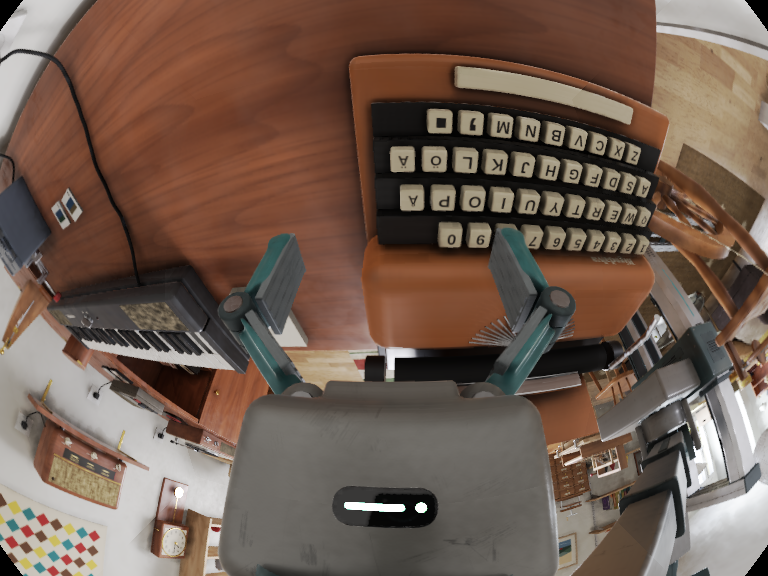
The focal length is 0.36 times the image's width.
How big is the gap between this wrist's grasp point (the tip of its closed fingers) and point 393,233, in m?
0.081

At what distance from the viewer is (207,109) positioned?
0.182 meters

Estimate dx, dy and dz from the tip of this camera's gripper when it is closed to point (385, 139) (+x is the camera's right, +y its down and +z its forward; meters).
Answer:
(-0.005, -0.086, 0.045)

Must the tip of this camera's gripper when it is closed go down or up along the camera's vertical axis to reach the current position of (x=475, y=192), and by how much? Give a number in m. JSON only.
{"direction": "up", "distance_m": 0.048}

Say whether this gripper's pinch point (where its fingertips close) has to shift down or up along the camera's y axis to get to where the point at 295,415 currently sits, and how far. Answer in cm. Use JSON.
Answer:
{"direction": "down", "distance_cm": 4.7}

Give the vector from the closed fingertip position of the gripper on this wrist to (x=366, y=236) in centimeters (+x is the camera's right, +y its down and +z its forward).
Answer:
(-2.4, -3.4, 15.0)

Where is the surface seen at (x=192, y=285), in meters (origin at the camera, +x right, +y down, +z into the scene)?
(-0.261, -0.003, 0.318)

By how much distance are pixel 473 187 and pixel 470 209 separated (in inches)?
0.65

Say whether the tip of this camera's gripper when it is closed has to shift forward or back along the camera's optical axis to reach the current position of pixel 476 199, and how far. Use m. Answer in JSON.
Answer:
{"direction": "forward", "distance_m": 0.050}

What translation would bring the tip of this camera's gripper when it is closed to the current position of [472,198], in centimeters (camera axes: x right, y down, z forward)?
(5.7, -4.4, 5.0)

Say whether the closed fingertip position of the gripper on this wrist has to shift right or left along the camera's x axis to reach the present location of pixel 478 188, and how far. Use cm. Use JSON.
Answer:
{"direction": "right", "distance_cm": 6.2}

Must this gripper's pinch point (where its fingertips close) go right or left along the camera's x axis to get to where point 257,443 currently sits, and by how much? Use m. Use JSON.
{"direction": "left", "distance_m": 0.032}

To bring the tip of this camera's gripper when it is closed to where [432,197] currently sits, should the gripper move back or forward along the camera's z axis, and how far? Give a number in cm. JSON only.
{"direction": "forward", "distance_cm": 5.3}

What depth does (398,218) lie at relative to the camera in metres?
0.203

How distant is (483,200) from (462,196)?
16mm

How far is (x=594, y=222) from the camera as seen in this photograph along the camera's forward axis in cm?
19.2

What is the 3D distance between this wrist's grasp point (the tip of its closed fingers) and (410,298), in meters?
0.081

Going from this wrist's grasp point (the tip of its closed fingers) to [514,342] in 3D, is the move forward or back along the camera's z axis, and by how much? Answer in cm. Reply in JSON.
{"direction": "back", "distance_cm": 5.7}

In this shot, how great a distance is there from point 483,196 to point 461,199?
0.65 inches

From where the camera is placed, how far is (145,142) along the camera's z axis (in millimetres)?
193
